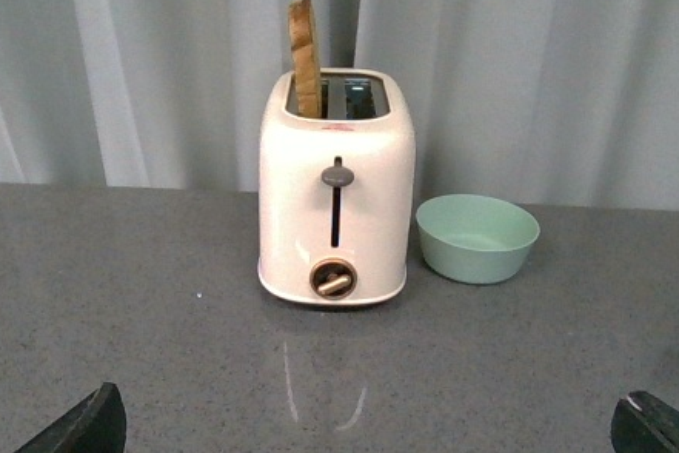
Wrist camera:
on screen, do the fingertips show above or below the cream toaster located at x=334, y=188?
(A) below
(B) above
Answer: (A) below
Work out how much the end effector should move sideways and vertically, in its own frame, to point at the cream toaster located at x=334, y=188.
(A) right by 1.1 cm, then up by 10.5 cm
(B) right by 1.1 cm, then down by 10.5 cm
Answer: (B) right by 1.1 cm, then down by 10.5 cm
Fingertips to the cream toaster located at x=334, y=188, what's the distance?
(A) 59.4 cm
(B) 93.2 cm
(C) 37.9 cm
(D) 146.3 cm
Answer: (C) 37.9 cm
